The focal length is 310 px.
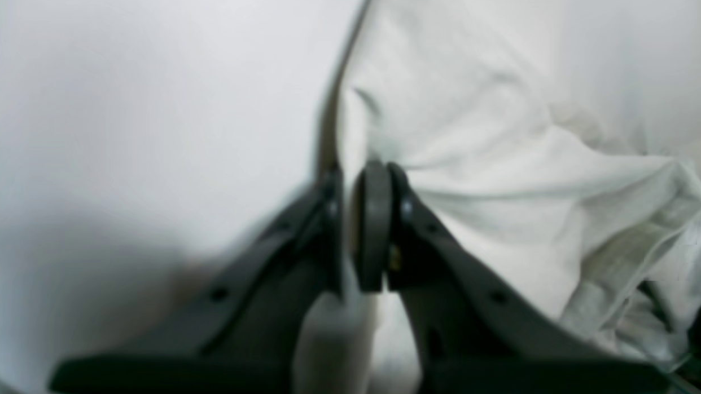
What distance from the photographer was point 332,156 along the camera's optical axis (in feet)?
0.370

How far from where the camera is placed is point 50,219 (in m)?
0.087

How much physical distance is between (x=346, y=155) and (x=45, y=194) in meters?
0.087

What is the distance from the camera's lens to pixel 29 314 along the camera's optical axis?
0.091 m

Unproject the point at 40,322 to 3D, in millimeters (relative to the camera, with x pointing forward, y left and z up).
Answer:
(93, 93, -38)

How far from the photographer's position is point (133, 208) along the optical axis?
0.096 meters

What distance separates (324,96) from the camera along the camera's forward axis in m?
0.110

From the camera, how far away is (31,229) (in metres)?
0.086

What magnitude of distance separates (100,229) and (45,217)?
0.013 m

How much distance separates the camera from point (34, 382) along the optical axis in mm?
97

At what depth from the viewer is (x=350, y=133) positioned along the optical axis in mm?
109

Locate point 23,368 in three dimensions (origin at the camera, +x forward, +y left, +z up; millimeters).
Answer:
(94, 100, -53)

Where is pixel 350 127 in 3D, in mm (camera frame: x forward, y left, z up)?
(109, 0, 25)

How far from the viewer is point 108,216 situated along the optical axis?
9.3cm
